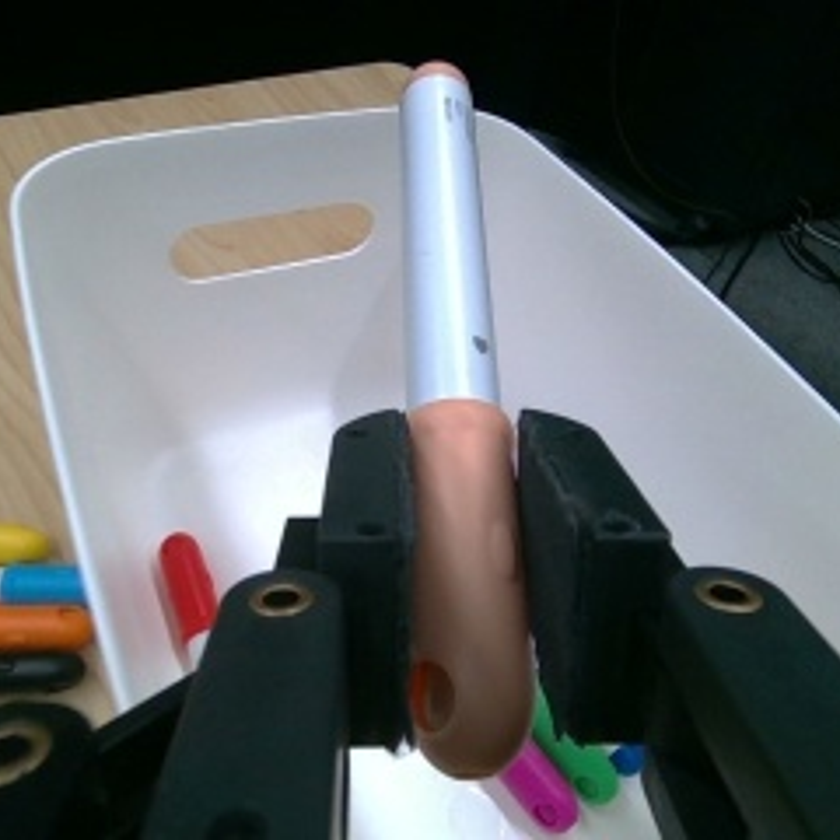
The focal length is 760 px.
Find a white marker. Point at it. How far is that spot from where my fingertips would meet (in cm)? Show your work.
Where the fingertips would meet: pixel (457, 464), depth ~ 11.2 cm
White marker: pixel (467, 628), depth ~ 8.9 cm
Ahead = object depth - fingertip depth = 8.9 - 11.2 = -2.3 cm
Right of the fingertips ~ -0.1 cm
Down from the fingertips ~ 1.8 cm
Total distance = sqrt(ahead**2 + right**2 + down**2) = sqrt((-2.3)**2 + (-0.1)**2 + 1.8**2) = 2.9 cm
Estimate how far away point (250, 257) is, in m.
0.454
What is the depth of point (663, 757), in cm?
7.3
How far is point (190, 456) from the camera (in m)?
0.338
